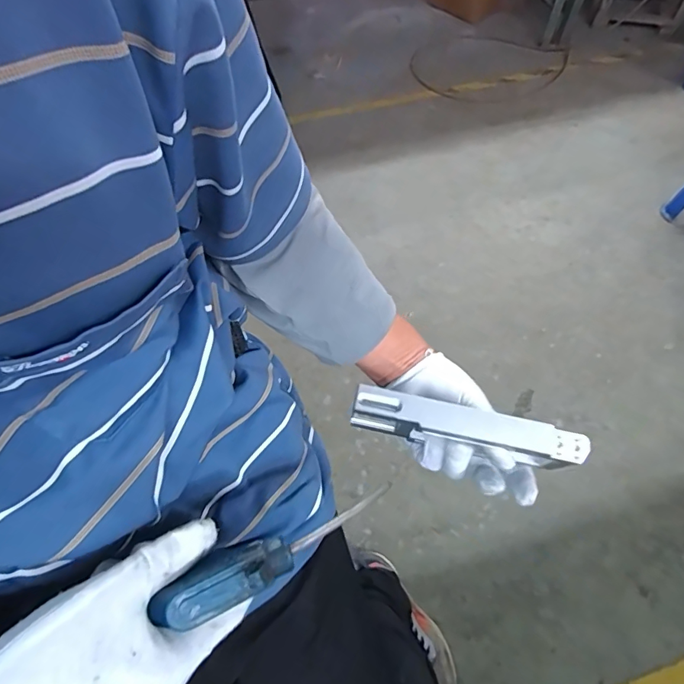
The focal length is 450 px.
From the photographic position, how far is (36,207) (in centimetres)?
17.0

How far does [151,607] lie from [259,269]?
0.236 metres

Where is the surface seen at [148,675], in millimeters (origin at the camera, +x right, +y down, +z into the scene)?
(-93, 160, 217)

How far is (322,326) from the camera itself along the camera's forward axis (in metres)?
0.390

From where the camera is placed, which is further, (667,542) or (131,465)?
(667,542)

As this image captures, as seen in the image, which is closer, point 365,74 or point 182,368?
point 182,368

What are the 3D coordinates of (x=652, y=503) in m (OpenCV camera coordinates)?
(0.593, 0.308, 0.863)

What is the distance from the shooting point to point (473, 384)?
0.418 meters

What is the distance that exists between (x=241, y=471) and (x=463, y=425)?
180mm

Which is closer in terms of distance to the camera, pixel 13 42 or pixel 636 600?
pixel 13 42

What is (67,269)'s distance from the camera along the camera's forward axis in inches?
7.51

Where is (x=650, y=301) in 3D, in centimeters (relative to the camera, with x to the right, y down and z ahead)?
(74.4, -9.8, 108.9)

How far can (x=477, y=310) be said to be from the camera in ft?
3.738

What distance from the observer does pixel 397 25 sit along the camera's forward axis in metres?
1.691

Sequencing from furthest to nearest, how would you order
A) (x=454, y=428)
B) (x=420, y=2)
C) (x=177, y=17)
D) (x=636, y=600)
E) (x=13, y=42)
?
(x=420, y=2)
(x=636, y=600)
(x=454, y=428)
(x=177, y=17)
(x=13, y=42)

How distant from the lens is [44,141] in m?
0.164

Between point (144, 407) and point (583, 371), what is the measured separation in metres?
0.995

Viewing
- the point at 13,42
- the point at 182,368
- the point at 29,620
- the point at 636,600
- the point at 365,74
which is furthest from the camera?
the point at 365,74

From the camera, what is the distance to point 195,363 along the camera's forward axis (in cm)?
30.7

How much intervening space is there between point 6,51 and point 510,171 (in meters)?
1.439

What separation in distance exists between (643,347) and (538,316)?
0.771 feet

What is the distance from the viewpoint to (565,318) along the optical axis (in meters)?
1.094

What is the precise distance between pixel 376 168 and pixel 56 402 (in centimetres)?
128.3
